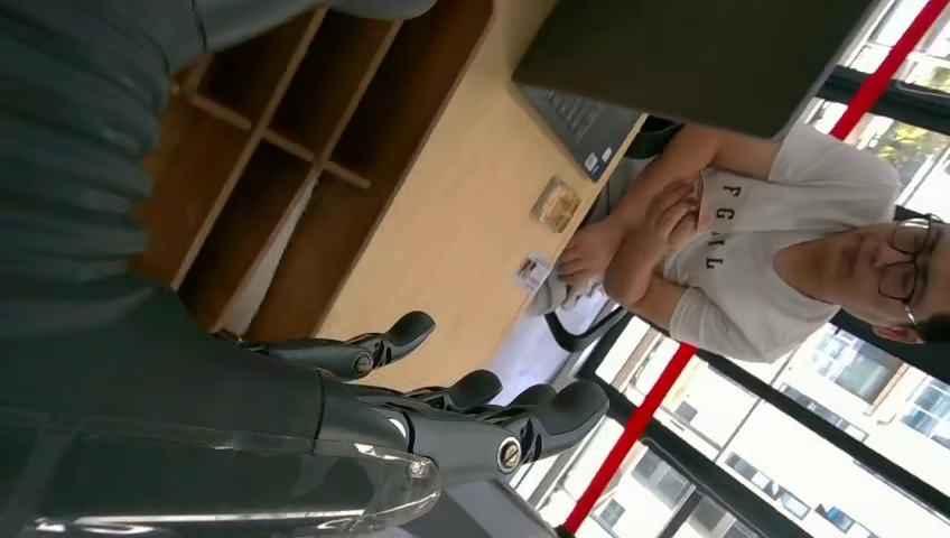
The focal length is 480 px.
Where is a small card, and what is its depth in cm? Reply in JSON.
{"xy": [536, 268], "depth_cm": 66.5}
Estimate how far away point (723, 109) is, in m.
0.261
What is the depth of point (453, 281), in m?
0.542
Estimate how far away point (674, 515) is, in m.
3.311
